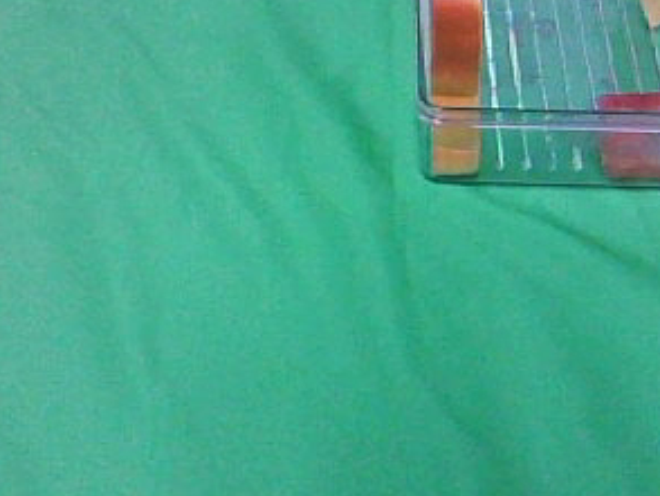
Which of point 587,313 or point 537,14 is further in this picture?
point 537,14

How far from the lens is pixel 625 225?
444mm

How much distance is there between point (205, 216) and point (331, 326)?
7.1 cm

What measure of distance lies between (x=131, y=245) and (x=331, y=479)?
0.12 meters

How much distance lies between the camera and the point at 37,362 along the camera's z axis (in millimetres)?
404

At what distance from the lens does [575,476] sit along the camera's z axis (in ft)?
1.25

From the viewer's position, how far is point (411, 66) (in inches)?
19.46

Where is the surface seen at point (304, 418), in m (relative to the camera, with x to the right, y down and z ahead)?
(-0.009, 0.059, 0.392)

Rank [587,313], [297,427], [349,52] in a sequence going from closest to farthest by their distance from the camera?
[297,427] → [587,313] → [349,52]

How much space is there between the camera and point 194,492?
376 mm

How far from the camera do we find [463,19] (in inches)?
15.38

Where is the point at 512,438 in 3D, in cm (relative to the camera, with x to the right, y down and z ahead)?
(6.3, 6.6, 38.9)

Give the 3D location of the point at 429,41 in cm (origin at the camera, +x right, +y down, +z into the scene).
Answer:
(3.7, -7.6, 40.2)

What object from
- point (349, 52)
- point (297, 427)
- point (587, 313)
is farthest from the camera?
point (349, 52)

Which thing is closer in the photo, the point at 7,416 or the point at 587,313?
the point at 7,416

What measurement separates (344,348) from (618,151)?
0.14 metres

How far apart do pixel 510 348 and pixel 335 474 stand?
8.1 cm

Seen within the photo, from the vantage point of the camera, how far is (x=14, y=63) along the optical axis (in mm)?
491

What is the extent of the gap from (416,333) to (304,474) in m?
0.07

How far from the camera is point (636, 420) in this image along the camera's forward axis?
39.4 centimetres

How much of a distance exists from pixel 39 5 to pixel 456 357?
26.0cm

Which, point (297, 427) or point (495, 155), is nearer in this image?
point (297, 427)

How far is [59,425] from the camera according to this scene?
39.0cm
